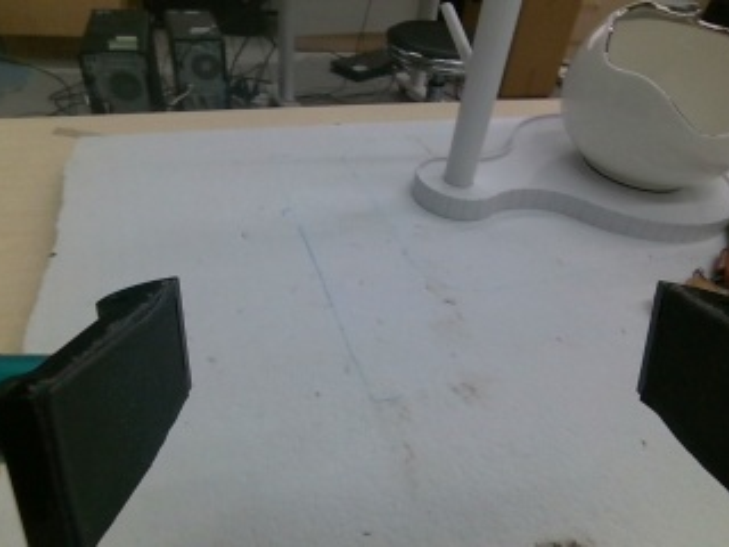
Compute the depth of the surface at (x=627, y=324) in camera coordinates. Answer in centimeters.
around 26.2 centimeters

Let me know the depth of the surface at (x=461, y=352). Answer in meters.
around 0.235 meters

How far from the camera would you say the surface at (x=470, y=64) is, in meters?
around 0.282 meters

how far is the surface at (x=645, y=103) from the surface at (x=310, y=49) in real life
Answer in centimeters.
around 241.2 centimeters

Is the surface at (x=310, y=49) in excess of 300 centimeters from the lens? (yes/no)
no

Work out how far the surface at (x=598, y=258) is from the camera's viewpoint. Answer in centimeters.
around 30.4 centimeters

